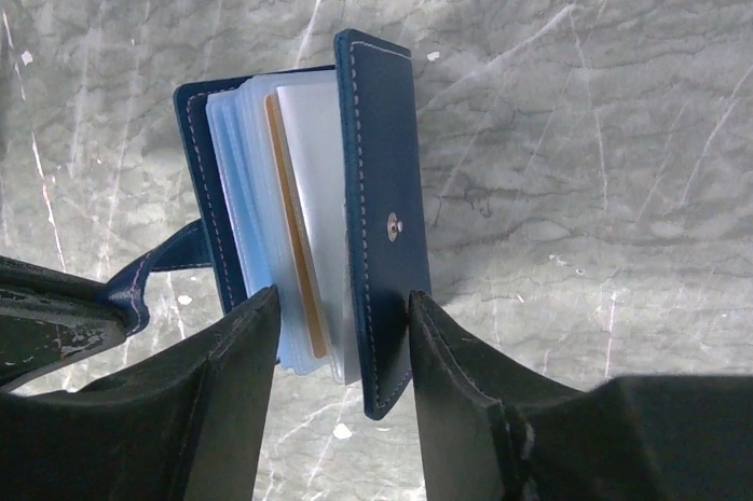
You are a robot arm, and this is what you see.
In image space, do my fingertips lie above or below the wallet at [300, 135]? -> Below
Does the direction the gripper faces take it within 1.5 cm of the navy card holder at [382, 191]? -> No
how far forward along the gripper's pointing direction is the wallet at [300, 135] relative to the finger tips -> About 2.1 cm
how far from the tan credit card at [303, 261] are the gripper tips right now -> About 1.9 cm
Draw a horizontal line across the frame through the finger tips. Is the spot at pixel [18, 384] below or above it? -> Below
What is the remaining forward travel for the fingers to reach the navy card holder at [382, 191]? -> About 1.4 cm
